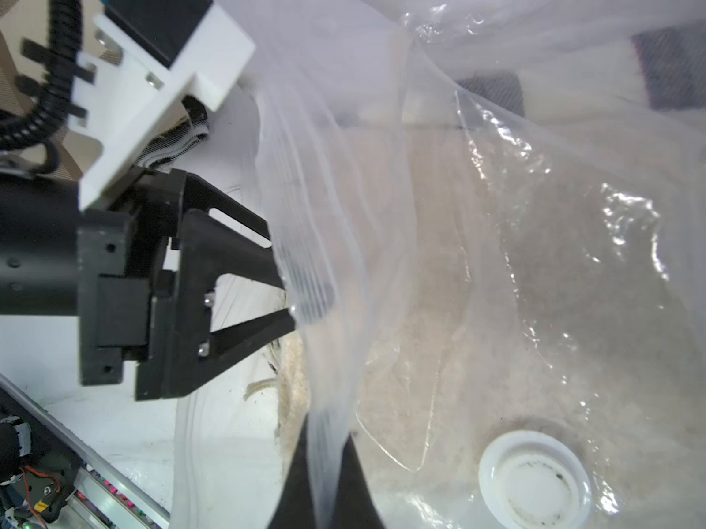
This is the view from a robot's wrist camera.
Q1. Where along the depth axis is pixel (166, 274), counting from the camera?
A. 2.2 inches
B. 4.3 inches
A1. B. 4.3 inches

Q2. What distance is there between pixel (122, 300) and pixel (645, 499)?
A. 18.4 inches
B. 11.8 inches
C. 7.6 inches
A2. B. 11.8 inches

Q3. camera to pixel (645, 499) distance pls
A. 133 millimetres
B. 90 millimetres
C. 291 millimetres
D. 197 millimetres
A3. D. 197 millimetres

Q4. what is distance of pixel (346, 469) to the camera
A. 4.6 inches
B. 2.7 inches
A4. B. 2.7 inches

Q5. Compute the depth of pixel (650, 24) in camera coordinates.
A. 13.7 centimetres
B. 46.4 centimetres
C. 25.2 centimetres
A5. C. 25.2 centimetres

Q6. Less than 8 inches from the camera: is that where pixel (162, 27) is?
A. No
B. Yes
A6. B. Yes

